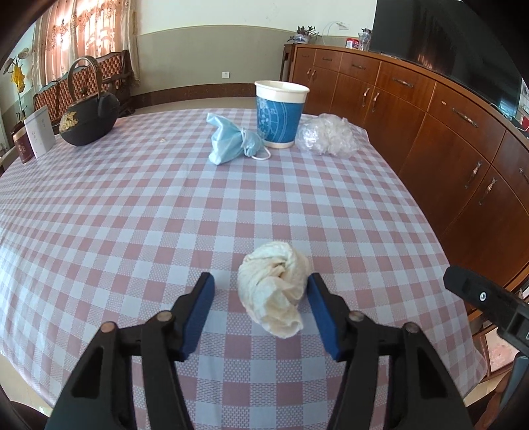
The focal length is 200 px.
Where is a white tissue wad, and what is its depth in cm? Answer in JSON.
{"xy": [272, 275], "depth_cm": 10.0}
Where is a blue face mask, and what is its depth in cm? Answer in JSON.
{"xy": [232, 141], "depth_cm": 20.0}
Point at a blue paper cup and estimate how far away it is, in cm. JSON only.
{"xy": [280, 100], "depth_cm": 19.9}
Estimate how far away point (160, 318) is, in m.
0.071
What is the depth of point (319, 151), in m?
0.238
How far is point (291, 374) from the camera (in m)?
0.090
